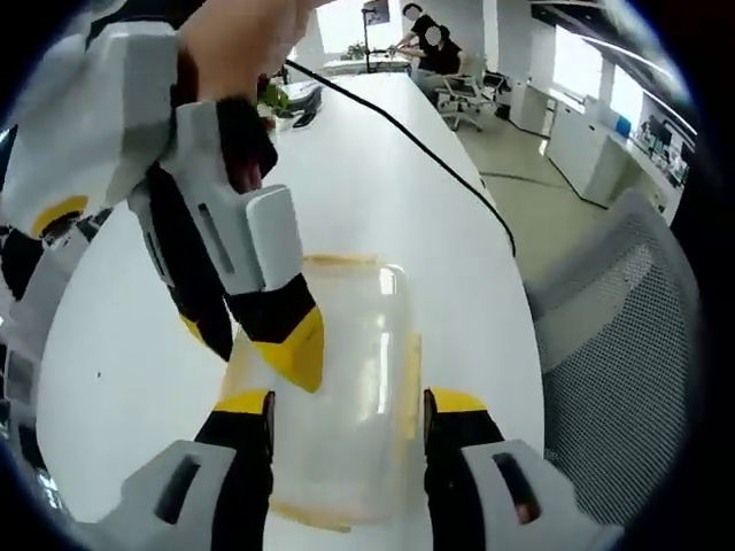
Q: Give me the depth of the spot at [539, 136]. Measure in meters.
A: 2.215 meters
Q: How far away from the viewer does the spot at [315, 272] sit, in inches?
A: 10.6 inches
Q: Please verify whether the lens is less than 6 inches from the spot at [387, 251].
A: No
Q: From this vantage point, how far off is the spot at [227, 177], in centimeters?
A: 6.3 centimeters
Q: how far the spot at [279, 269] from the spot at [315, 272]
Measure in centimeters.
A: 19.3 centimeters
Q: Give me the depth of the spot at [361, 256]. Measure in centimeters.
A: 27.5 centimeters
